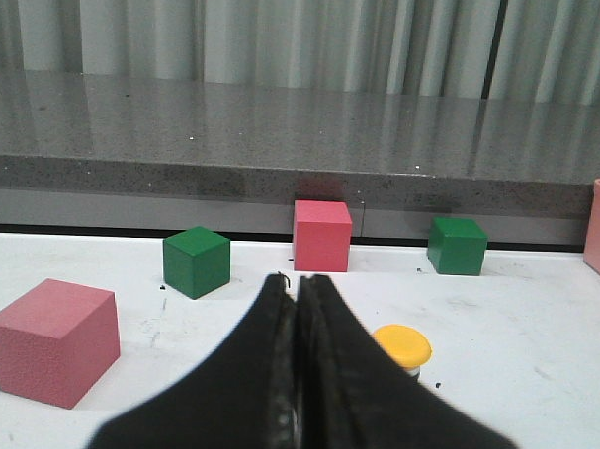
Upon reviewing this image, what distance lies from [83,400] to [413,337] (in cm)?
23.0

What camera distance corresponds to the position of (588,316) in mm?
489

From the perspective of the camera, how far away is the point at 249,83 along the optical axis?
116.4 cm

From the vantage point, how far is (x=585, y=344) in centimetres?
44.4

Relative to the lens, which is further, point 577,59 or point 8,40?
point 577,59

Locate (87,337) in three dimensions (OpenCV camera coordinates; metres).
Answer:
(-0.148, 0.079, 0.345)

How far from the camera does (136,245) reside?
22.26 inches

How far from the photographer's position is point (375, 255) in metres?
0.579

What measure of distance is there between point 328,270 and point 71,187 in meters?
0.310

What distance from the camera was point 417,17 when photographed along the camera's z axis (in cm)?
110.5

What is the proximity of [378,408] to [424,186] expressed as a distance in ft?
1.727

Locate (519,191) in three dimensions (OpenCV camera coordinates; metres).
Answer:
(0.261, -0.039, 0.577)

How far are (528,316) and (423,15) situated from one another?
2.780 feet

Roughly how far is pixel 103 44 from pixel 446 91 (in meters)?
0.814

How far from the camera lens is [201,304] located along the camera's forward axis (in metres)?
0.466

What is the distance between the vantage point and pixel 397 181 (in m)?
0.566

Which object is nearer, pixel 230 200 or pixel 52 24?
pixel 230 200

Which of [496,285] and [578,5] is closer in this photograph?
[496,285]

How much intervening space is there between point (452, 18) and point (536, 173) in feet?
2.116

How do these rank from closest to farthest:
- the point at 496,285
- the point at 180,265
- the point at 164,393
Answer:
the point at 164,393, the point at 180,265, the point at 496,285

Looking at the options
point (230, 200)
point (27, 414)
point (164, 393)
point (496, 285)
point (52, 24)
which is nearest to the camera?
point (164, 393)

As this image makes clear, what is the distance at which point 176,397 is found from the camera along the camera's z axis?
0.221 feet

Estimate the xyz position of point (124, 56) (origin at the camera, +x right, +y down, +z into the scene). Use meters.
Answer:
(-0.406, -0.388, 1.111)
